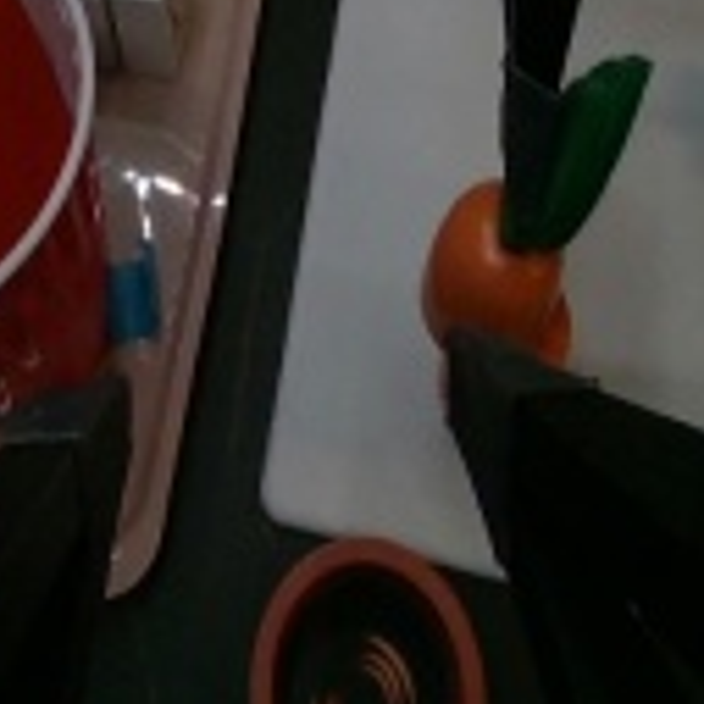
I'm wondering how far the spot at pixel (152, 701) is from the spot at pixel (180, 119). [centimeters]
16.3 centimeters

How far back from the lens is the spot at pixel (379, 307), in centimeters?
31.8 centimeters

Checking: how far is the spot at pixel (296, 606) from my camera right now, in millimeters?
259 millimeters

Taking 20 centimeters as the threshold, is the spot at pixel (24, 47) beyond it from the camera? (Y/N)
Y

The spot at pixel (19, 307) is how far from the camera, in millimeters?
210 millimeters

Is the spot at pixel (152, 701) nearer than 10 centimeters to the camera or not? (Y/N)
N

